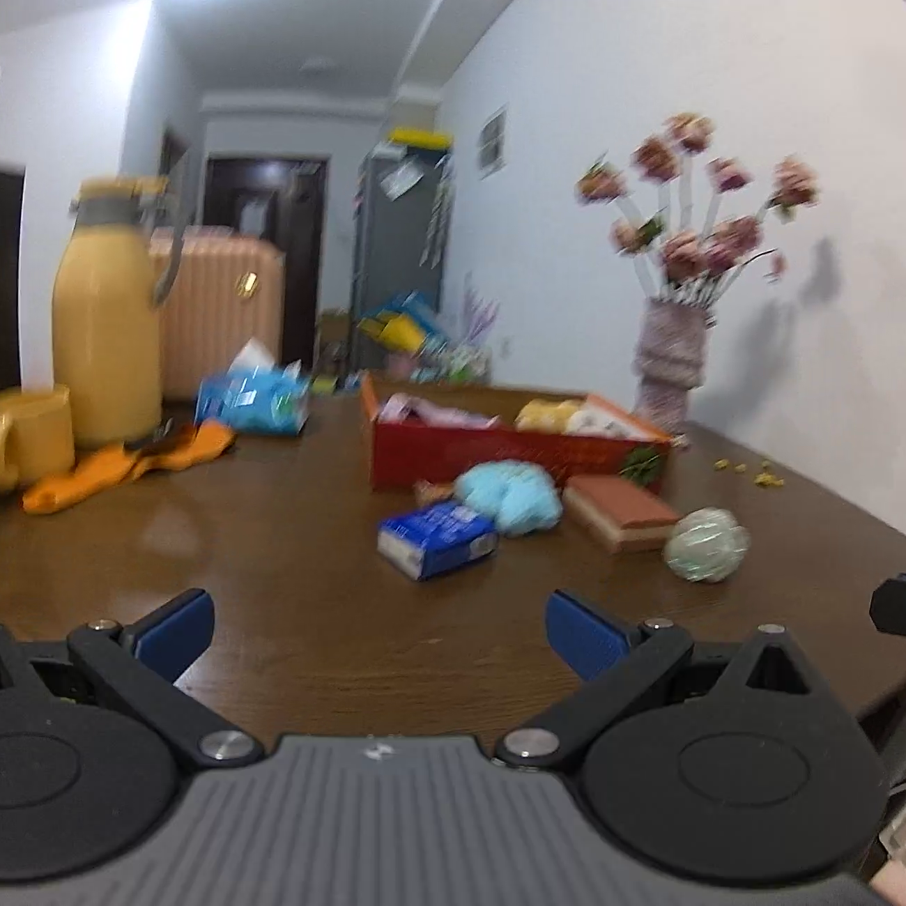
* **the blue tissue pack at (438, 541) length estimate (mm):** 82
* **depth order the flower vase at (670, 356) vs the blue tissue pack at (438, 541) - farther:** flower vase
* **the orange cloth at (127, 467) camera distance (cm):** 47
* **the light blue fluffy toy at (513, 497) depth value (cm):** 43
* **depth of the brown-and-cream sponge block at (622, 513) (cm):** 41
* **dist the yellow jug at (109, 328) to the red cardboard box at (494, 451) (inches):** 17
